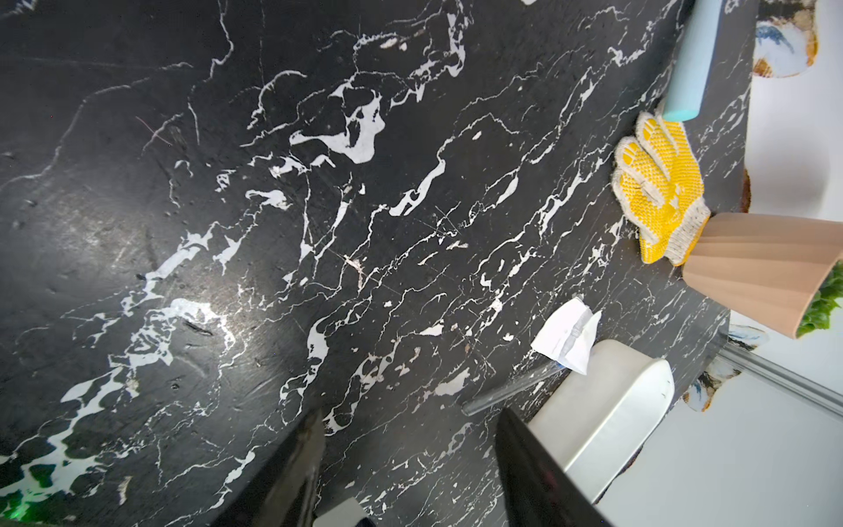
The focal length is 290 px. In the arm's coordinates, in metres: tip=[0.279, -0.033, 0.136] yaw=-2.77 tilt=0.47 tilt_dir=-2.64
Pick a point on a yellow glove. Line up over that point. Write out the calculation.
Yellow glove: pixel (657, 180)
Where the gripper would land: (327, 268)
Offset right in the image ≈ 0.324 m
Offset up in the image ≈ 0.033 m
Image right, in the arm's axes = (cos(yaw), sin(yaw)) = (cos(-2.77), sin(-2.77)) = (-0.932, -0.363)
Image up, in the arm's axes = (-sin(yaw), cos(yaw)) = (0.363, -0.932)
Move = offset right × image right + offset up × image up = 0.324 × (-0.932, -0.363) + 0.033 × (0.363, -0.932) = (-0.290, -0.148) m
Target = tip + move = (0.279, -0.033) + (-0.290, -0.148) = (-0.011, -0.181) m
Distance to move = √((-0.290)² + (-0.148)²) = 0.326 m
Lined up to begin with (within 0.02 m)? 0.326 ≥ 0.02, so no
